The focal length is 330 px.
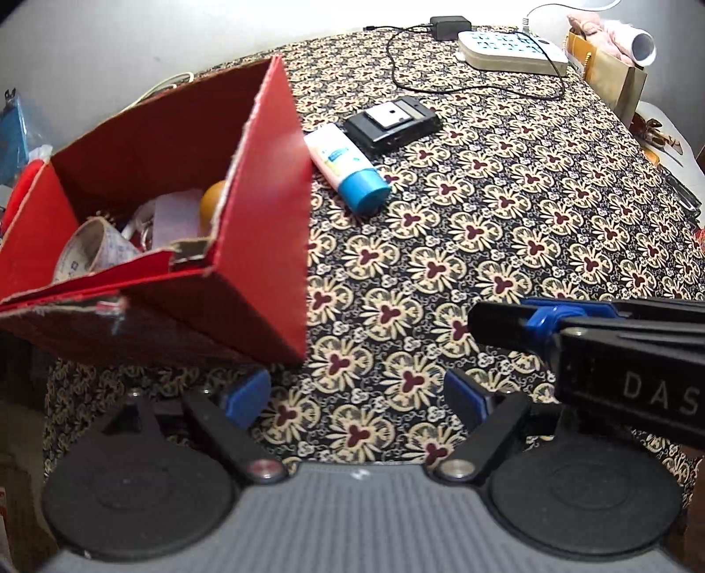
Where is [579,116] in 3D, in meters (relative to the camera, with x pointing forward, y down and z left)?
(0.310, -0.229, -0.279)

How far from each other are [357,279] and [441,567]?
216mm

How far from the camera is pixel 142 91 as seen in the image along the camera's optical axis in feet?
1.585

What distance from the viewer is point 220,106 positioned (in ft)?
0.716

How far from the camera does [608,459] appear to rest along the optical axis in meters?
0.051

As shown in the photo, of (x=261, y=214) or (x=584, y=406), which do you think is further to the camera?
(x=261, y=214)

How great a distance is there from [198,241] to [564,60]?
0.535 m

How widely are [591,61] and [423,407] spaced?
580mm

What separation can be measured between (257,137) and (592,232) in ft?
0.901

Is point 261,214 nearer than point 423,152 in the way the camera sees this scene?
Yes

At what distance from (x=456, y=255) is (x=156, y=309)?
8.05 inches

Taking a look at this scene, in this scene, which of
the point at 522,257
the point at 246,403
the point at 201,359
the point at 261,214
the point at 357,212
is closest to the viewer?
the point at 246,403

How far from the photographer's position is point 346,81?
377 mm

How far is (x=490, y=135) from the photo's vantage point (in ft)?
0.988

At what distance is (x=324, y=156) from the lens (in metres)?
0.282

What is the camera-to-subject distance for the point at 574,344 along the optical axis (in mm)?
64

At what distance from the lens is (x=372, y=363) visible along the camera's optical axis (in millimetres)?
215

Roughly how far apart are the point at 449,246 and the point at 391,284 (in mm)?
56

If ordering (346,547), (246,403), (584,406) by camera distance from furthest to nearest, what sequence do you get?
(246,403) → (584,406) → (346,547)

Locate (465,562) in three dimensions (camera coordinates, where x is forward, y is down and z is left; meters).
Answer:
(0.035, 0.040, -0.015)

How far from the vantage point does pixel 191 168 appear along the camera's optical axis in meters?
0.267

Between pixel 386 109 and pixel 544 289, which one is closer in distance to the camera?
pixel 544 289

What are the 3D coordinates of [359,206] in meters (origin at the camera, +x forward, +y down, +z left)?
(0.256, -0.069, 0.003)
